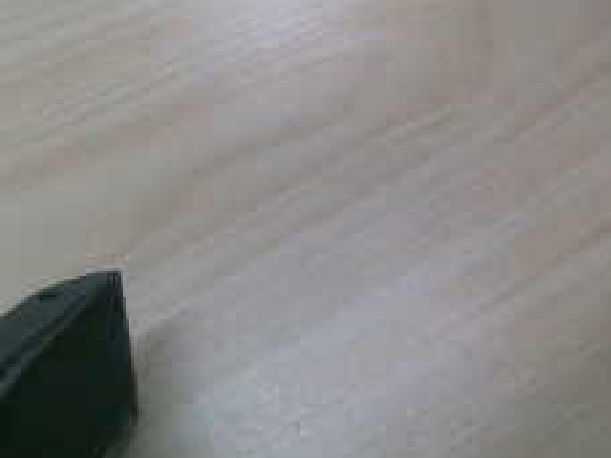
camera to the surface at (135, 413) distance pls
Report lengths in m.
0.098
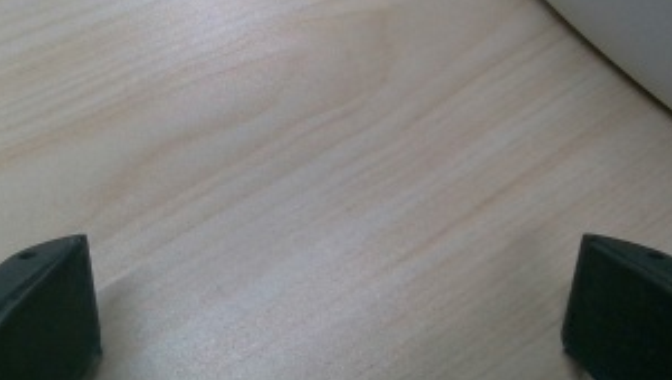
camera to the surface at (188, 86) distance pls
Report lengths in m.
0.128
